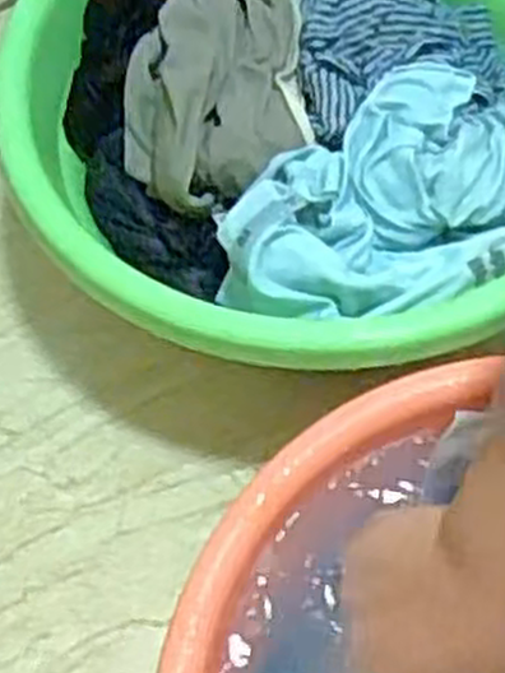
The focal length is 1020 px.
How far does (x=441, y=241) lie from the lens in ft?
1.89

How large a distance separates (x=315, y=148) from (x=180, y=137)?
78mm

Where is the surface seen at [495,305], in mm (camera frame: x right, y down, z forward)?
(117, -15, 492)

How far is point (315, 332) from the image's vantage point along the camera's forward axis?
1.622ft

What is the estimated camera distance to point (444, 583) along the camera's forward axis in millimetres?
420

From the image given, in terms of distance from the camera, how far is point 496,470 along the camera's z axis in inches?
15.92

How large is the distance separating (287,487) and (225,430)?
0.15 metres

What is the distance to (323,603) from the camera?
0.45 m

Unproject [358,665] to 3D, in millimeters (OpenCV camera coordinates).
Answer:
(46, 144, 442)

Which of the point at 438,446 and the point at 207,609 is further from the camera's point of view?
the point at 438,446

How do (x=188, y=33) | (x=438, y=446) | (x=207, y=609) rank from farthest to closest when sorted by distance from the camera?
(x=188, y=33)
(x=438, y=446)
(x=207, y=609)

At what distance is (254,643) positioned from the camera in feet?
1.45

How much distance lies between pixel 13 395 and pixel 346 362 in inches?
9.23

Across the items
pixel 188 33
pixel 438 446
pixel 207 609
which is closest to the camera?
pixel 207 609

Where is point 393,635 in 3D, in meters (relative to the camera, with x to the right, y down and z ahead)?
(0.060, 0.128, 0.433)

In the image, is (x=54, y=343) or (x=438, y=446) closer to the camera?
(x=438, y=446)

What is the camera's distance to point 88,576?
0.57 m

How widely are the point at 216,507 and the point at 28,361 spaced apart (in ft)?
0.51

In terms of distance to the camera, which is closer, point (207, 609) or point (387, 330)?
point (207, 609)

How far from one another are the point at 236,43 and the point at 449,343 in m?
0.22

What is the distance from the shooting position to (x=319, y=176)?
1.821 feet

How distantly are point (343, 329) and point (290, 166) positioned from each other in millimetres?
111

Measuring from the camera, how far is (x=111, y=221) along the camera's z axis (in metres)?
0.60
